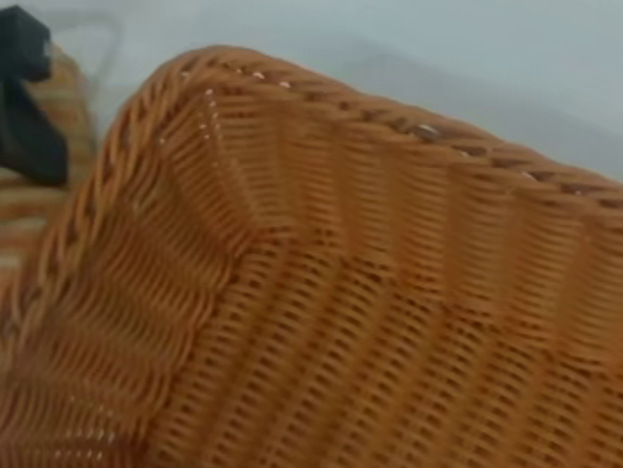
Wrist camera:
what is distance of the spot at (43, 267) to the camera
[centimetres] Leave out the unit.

37.9

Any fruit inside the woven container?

No, none visible.

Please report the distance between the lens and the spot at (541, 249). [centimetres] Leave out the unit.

37.9

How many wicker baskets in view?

There is one wicker basket.

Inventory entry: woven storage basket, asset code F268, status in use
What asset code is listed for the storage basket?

The listed asset code is F268.

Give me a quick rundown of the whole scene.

An orange-brown woven basket with a braided rim fills most of the view, and the part of it we can see is empty. It sits on a pale, whitish surface. At the left edge there's a black part, likely the gripper, over something with tan and orange stripes.

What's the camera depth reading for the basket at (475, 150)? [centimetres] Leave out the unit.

36.8

